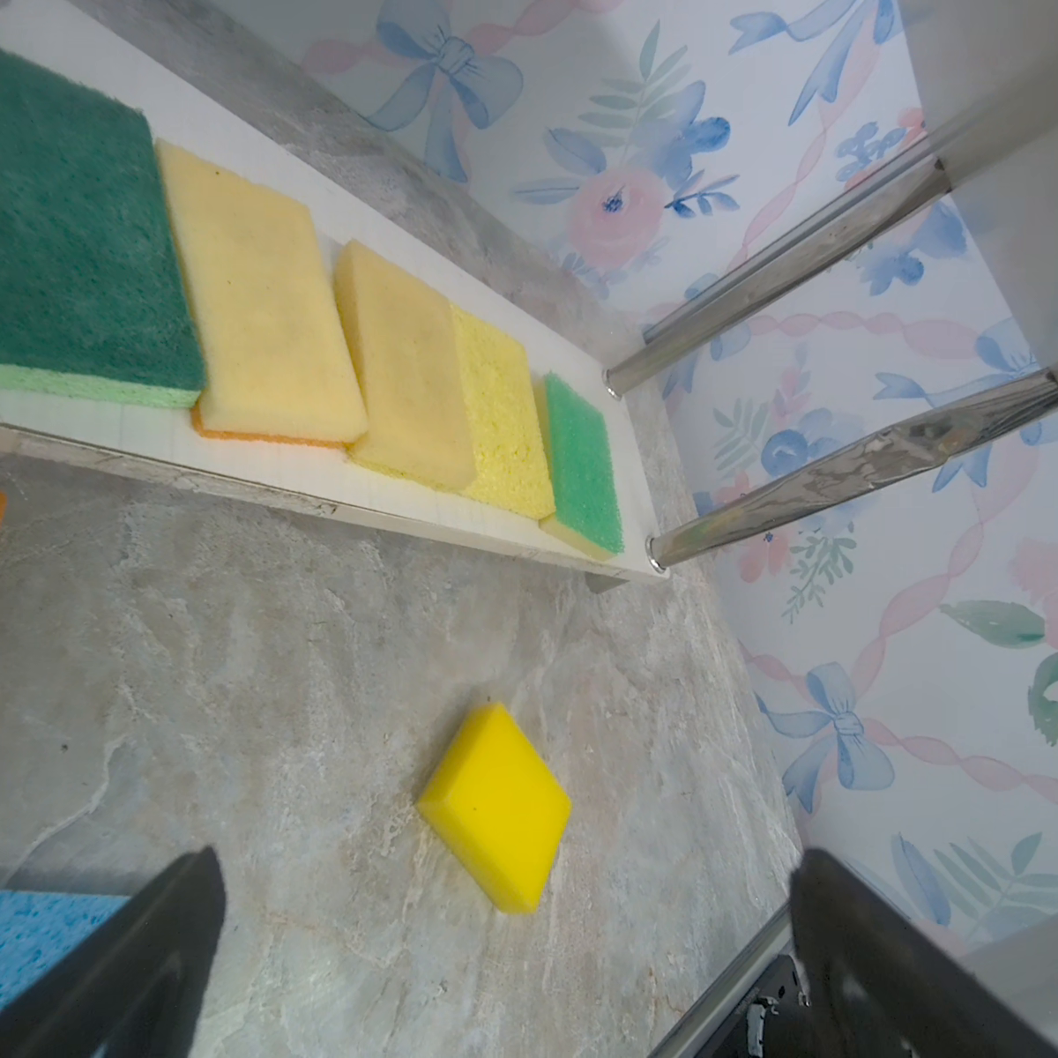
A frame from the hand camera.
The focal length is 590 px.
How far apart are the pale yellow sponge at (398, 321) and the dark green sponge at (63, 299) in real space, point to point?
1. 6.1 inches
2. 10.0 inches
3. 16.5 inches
1

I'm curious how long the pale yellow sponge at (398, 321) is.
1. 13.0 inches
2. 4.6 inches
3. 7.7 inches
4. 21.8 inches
2

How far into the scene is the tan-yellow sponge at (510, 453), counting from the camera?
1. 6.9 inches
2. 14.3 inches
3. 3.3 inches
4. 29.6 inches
2

